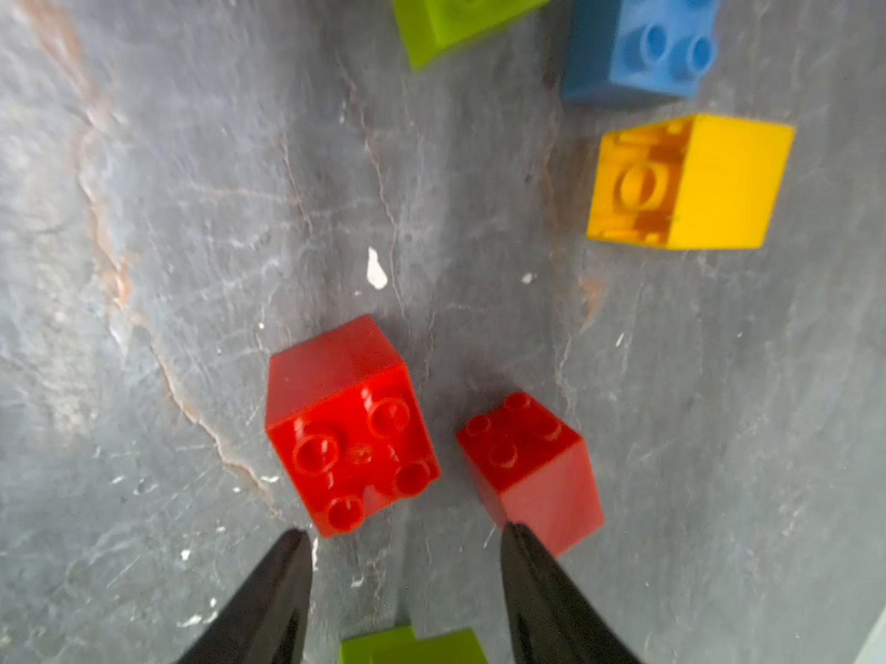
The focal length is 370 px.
Query: If objects in the photo were listed from top to bottom, which of the blue brick seen at column 643, row 47 or the yellow brick seen at column 688, row 183 would come later?
Result: the yellow brick
Query: Is the blue brick seen at column 643, row 47 closer to the image's right edge than to its left edge?
Result: yes
